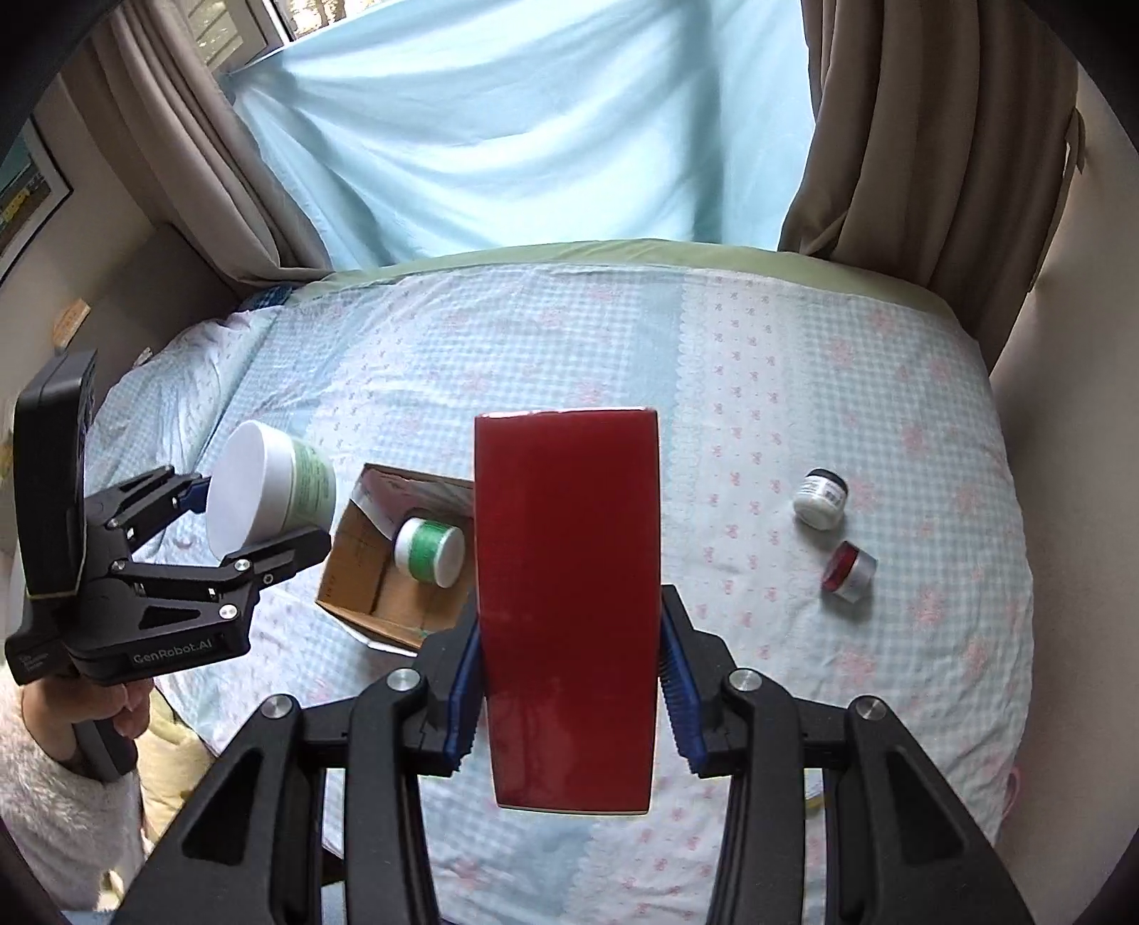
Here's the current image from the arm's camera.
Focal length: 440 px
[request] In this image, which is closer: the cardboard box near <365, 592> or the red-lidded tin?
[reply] red-lidded tin
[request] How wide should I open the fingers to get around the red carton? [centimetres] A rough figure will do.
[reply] 4
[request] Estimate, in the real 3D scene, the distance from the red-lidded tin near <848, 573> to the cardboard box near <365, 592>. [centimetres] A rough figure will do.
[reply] 53
